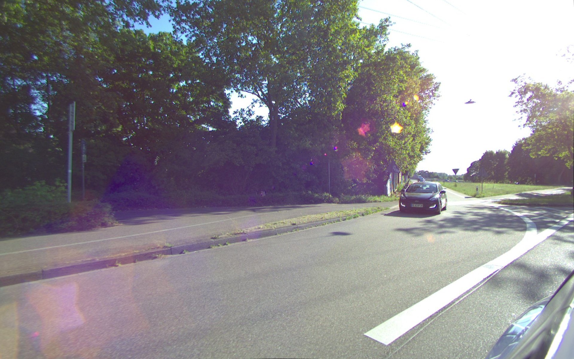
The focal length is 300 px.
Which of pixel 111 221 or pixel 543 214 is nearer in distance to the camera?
pixel 111 221

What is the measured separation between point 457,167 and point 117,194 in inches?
2121

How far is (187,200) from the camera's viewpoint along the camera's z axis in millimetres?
14555

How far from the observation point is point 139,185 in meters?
15.2

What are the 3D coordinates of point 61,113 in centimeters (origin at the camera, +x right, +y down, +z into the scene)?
(-1471, -396, 1966)

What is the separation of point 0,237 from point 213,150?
35.6 feet

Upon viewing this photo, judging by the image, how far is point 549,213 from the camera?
13.1m

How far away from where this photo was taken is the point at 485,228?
29.7ft

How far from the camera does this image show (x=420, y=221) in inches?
418

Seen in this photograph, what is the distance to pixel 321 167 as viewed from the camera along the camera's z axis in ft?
77.8

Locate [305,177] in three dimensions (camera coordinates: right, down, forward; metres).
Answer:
(1.53, 0.09, 19.98)

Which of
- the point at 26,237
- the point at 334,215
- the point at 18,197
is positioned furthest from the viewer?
the point at 334,215

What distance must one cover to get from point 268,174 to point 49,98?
13.8 m

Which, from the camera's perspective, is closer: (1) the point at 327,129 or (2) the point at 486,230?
(2) the point at 486,230

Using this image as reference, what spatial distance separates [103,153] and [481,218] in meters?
16.3

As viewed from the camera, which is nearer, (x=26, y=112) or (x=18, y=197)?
(x=18, y=197)

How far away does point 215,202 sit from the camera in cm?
1518

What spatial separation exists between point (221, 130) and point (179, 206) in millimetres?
14601

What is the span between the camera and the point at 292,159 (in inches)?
775

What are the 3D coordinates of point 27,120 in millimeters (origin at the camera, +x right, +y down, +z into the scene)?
(-16577, -3489, 19229)

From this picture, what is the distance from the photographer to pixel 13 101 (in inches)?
690

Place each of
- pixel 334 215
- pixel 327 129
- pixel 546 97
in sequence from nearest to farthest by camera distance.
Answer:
pixel 334 215 < pixel 327 129 < pixel 546 97

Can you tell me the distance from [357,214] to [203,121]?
1839 centimetres
